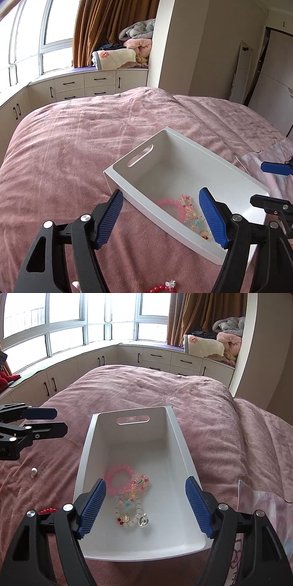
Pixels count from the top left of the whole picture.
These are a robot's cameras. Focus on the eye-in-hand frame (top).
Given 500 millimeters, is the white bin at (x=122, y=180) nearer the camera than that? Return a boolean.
True

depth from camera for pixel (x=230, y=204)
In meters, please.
0.272 meters from the camera.

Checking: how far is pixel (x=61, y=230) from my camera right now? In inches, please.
Depth: 2.6 inches.

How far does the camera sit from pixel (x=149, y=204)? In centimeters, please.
Estimated at 18.8 centimeters.

